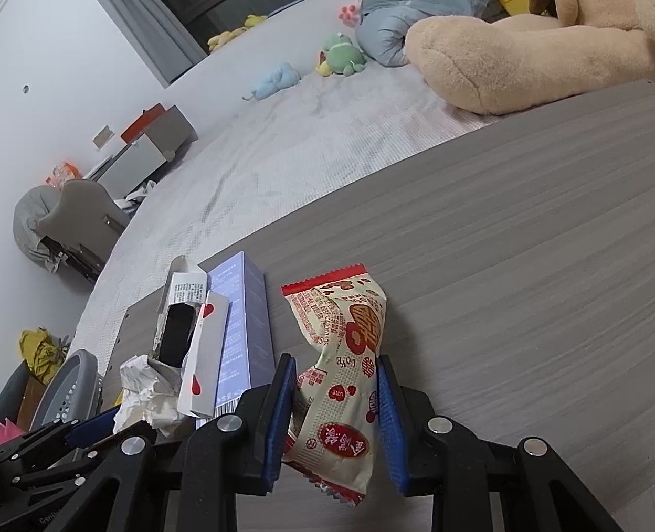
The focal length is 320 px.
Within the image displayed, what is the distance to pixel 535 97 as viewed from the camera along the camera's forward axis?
39.3 cm

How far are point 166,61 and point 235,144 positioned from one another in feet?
3.297

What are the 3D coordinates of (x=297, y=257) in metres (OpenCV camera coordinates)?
(-0.025, -0.007, 0.269)

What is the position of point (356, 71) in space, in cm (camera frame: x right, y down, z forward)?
(10.8, -75.9, 108.8)

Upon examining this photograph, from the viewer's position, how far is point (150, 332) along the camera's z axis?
320mm

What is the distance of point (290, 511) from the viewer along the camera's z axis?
131mm

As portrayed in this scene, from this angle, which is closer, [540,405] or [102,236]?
[540,405]

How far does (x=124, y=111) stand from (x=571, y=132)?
6.764 feet

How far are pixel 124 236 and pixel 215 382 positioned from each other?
1220 mm

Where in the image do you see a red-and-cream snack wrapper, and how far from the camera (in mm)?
[342, 378], 106 mm

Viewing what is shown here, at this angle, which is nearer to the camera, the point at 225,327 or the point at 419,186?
the point at 225,327

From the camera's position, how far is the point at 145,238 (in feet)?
2.952

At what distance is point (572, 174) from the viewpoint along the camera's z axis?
0.596ft

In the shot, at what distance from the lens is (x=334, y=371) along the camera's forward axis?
0.107 m

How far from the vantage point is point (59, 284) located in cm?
141.6

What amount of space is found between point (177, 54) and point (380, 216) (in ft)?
6.187

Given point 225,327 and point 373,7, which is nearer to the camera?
point 225,327

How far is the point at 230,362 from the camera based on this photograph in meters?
0.180
